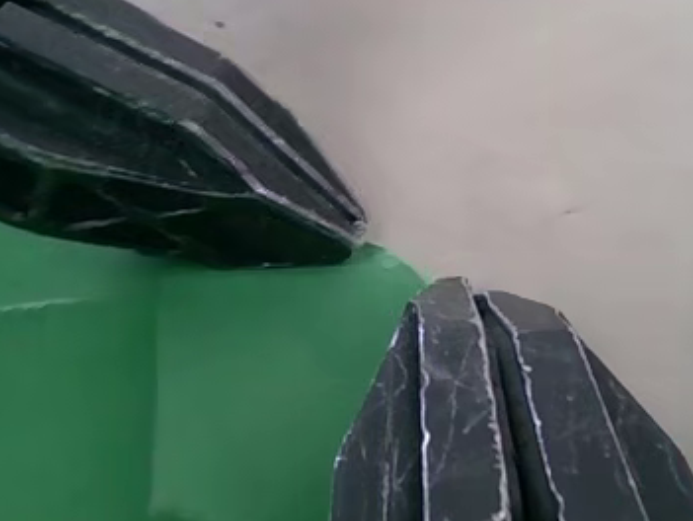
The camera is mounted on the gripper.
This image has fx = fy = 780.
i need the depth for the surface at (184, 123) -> about 0.102 m
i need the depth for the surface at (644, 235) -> about 0.115 m
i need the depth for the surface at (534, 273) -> about 0.112 m
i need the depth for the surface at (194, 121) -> about 0.103 m
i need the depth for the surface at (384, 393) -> about 0.074 m
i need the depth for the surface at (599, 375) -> about 0.073 m
